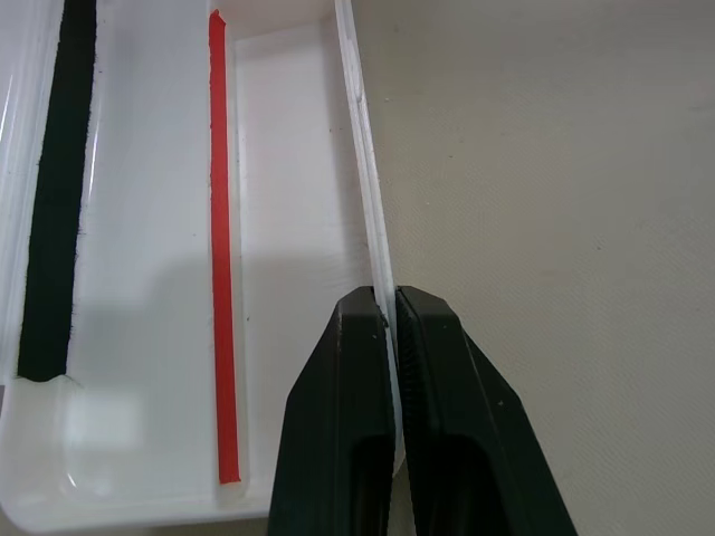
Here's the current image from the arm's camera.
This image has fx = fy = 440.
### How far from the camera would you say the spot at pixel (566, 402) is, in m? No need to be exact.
The camera is 0.10 m from the spot at pixel (566, 402).

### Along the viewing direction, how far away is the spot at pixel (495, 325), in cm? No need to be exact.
About 11 cm from the camera.

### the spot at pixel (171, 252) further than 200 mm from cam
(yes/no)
No

